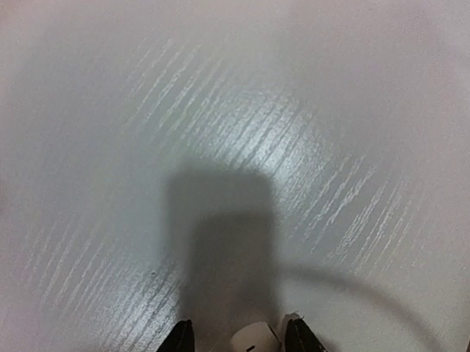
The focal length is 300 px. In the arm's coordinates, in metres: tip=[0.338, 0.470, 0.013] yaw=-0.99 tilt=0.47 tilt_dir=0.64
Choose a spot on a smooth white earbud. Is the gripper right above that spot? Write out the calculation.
Smooth white earbud: pixel (254, 346)
Spot straight below the gripper: (239, 331)
Gap right in the image ≈ 0.005 m
Gap up in the image ≈ -0.006 m
Image right, in the arm's axes = (cos(yaw), sin(yaw)) = (cos(-0.99), sin(-0.99)) = (0.549, -0.836)
Image up, in the arm's axes = (-sin(yaw), cos(yaw)) = (0.836, 0.549)
Move = gap right × image right + gap up × image up = 0.005 × (0.549, -0.836) + (-0.006) × (0.836, 0.549) = (-0.002, -0.007) m
New position = tip + move = (0.338, 0.470) + (-0.002, -0.007) = (0.336, 0.463) m
Distance to move = √((-0.002)² + (-0.007)²) = 0.007 m
Lined up (within 0.02 m)? 0.007 < 0.02, so yes
